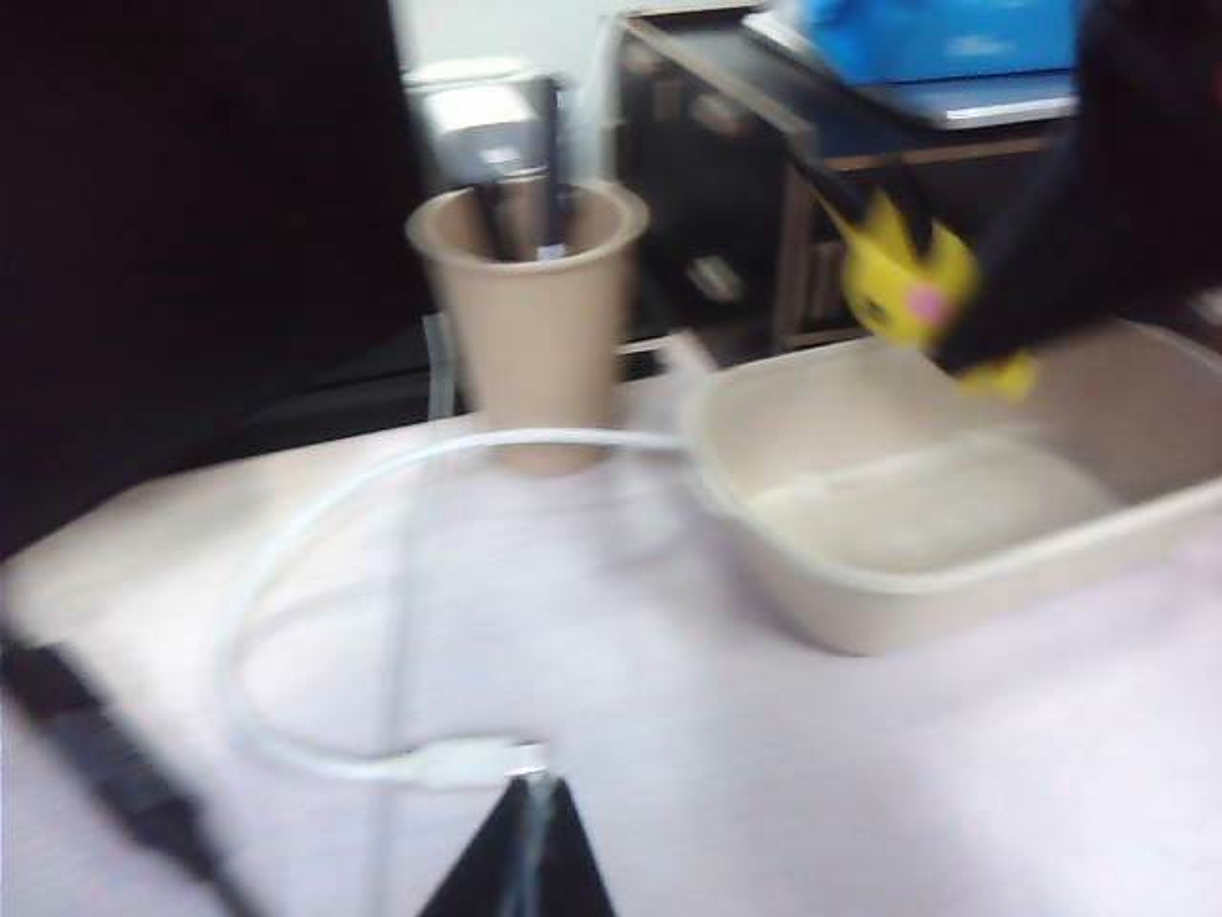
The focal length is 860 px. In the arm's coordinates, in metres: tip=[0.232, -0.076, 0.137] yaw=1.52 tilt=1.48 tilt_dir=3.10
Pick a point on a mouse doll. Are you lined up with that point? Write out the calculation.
Mouse doll: pixel (898, 285)
Going straight down, the gripper lands: below the picture
Gap right in the picture ~ 0.074 m
Gap up in the picture ~ 0.143 m
Picture right, in the arm's axes = (cos(yaw), sin(yaw)) = (cos(1.52), sin(1.52)) = (0.051, 0.999)
Picture up, in the arm's axes = (-sin(yaw), cos(yaw)) = (-0.999, 0.051)
Move = gap right * picture right + gap up * picture up = 0.074 * (0.051, 0.999) + 0.143 * (-0.999, 0.051) = (-0.139, 0.081) m
Target = tip + move = (0.232, -0.076) + (-0.139, 0.081) = (0.093, 0.005) m
Distance to move = sqrt((-0.139)**2 + 0.081**2) = 0.161 m
Lined up (within 0.02 m)? 0.161 >= 0.02, so no
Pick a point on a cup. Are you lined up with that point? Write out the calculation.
Cup: pixel (531, 316)
Going straight down, the gripper lands: below the picture
Gap right in the picture ~ -0.025 m
Gap up in the picture ~ 0.200 m
Picture right, in the arm's axes = (cos(yaw), sin(yaw)) = (cos(1.52), sin(1.52)) = (0.051, 0.999)
Picture up, in the arm's axes = (-sin(yaw), cos(yaw)) = (-0.999, 0.051)
Move = gap right * picture right + gap up * picture up = -0.025 * (0.051, 0.999) + 0.200 * (-0.999, 0.051) = (-0.201, -0.015) m
Target = tip + move = (0.232, -0.076) + (-0.201, -0.015) = (0.031, -0.091) m
Distance to move = sqrt((-0.201)**2 + (-0.015)**2) = 0.202 m
Lined up (within 0.02 m)? 0.202 >= 0.02, so no
